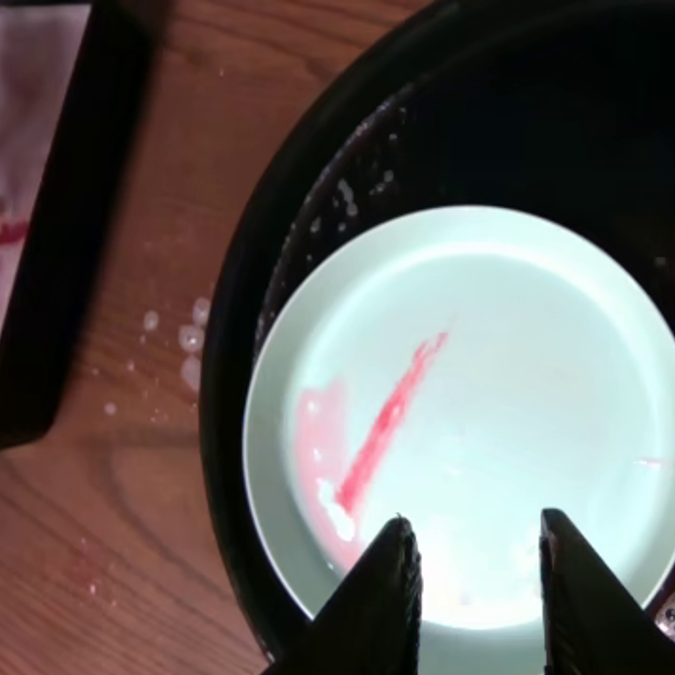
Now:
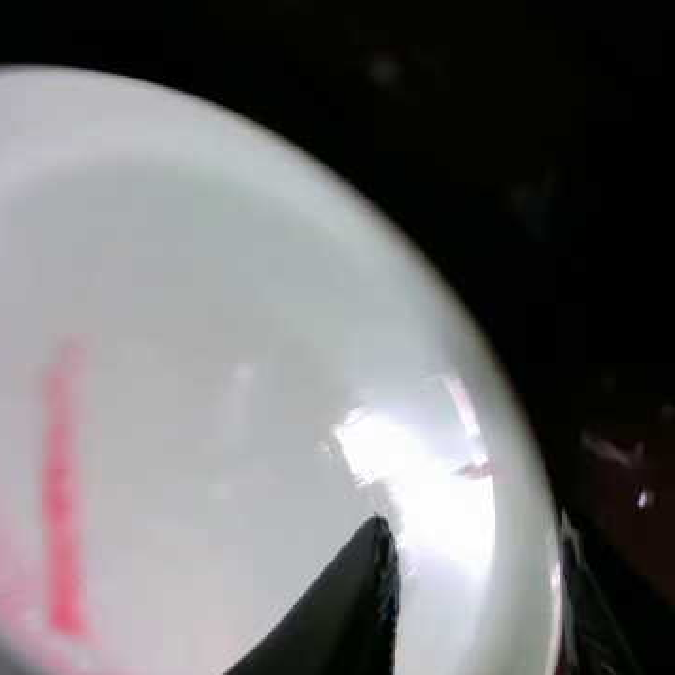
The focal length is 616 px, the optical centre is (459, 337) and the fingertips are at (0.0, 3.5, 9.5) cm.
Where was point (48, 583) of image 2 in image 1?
[348, 468]
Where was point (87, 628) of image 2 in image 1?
[355, 506]
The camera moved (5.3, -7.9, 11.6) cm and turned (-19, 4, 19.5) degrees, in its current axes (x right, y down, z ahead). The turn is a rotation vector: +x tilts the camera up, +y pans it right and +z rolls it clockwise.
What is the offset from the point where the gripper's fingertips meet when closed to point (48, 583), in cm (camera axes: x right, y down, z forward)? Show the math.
Same point in image 1: (348, 468)
Lens distortion: small
With the camera's turn undone = (348, 468) rotated by (19, -4, -19.5) degrees = (322, 302)
Shift in y = 302 - 583 = -281 px
Pixels from centre = 302 - 337 = -35 px
Depth = (focal length * move down - pixels from centre * move ahead) / shift = (616 * (-7.9) - (-35) * 11.6) / (-281) = (-4866.4 - (-406)) / (-281) = -4460.4 / (-281) = 15.9 cm
Right of the camera: about -10.8 cm
Down from the camera: about 6.4 cm
Offset = (right, down, depth) - fingertips = (-10.8, 6.4, 15.9) - (0.0, 3.5, 9.5) = (-10.8, 2.9, 6.4) cm
If I closed now, would that point be between the fingertips? no
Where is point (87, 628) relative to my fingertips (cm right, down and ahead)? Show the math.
Same point in image 1: (355, 506)
Lens distortion: small
With the camera's turn undone = (355, 506) rotated by (19, -4, -19.5) degrees = (343, 333)
Shift in y = 333 - 628 = -295 px
Pixels from centre = 333 - 337 = -4 px
Depth = (focal length * move down - pixels from centre * move ahead) / shift = (616 * (-7.9) - (-4) * 11.6) / (-295) = (-4866.4 - (-46.4)) / (-295) = -4820 / (-295) = 16.3 cm
Right of the camera: about -10.0 cm
Down from the camera: about 7.8 cm
Offset = (right, down, depth) - fingertips = (-10.0, 7.8, 16.3) - (0.0, 3.5, 9.5) = (-10.0, 4.3, 6.8) cm
If I closed now, would that point be between the fingertips? no
